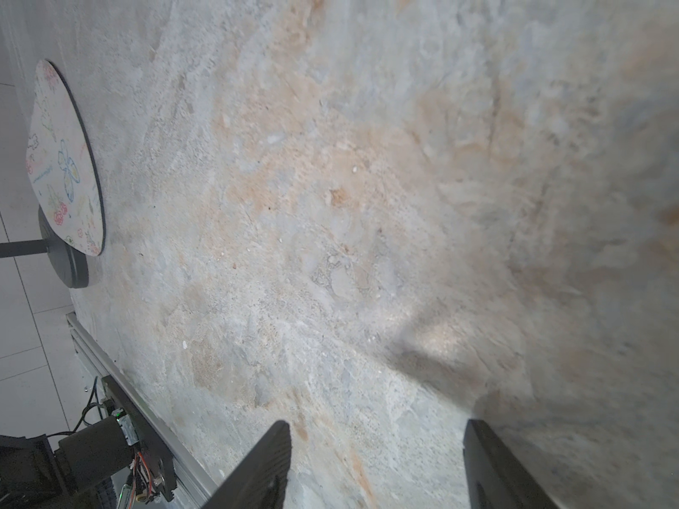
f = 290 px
| the pale butterfly coaster at (65, 163) fingertip range | 43.6 cm |
